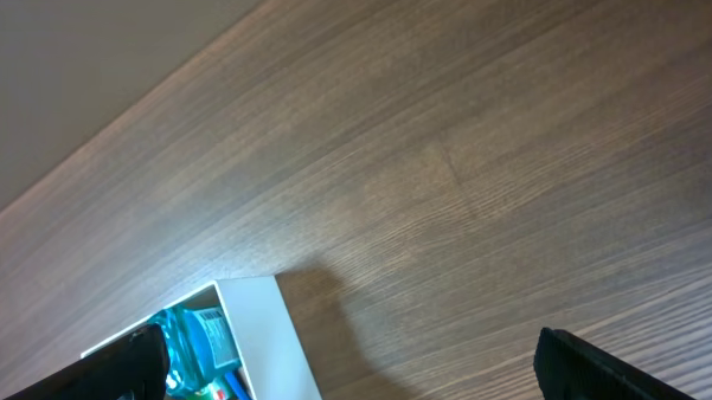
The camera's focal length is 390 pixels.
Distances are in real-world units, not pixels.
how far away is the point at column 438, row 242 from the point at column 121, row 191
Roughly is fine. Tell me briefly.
It's about 45 cm.
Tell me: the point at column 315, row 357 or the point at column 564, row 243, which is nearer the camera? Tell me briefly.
The point at column 564, row 243 sits closer.
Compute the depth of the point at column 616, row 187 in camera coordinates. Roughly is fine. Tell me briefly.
Estimated at 34 cm.
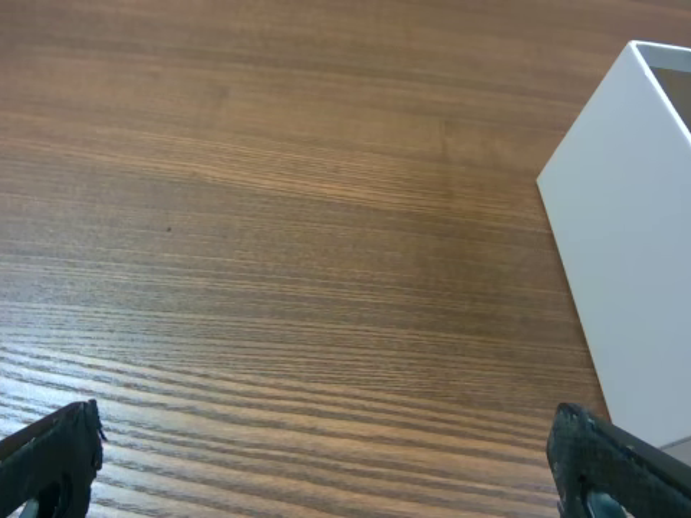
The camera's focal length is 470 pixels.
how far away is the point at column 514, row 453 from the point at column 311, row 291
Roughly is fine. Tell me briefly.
It's about 12 cm.
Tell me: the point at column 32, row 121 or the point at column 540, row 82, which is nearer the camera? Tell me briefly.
The point at column 32, row 121 sits closer.
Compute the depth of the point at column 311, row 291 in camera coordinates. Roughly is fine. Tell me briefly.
Estimated at 25 cm.
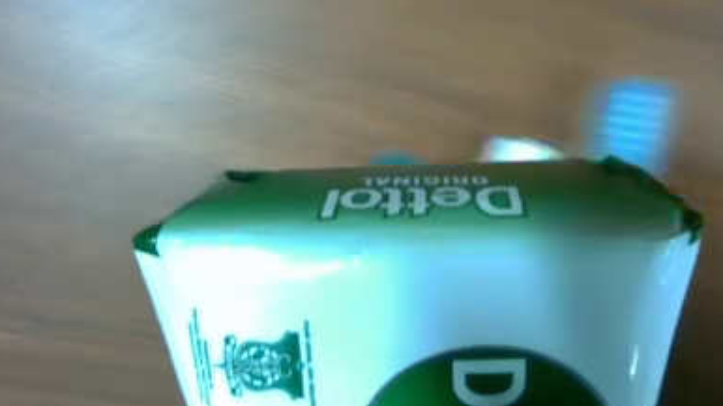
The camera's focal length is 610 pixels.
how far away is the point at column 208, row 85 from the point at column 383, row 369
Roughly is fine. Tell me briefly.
It's about 20 cm.
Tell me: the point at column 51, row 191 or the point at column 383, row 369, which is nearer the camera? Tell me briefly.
The point at column 383, row 369 sits closer.
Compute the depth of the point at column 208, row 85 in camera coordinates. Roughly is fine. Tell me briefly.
Estimated at 24 cm.
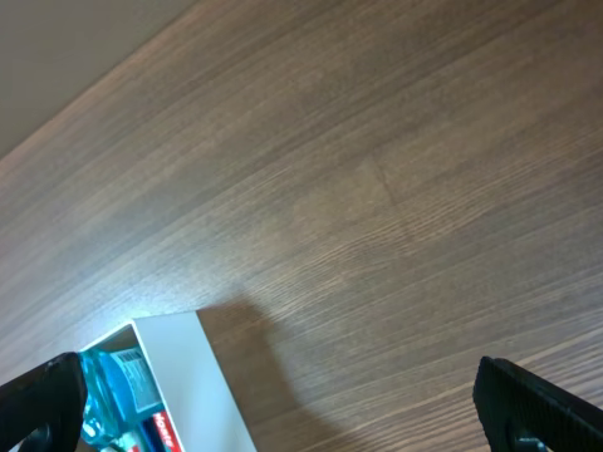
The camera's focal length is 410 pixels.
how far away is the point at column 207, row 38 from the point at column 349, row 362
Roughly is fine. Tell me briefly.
It's about 40 cm.
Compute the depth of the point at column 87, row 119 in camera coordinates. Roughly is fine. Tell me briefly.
Estimated at 52 cm.
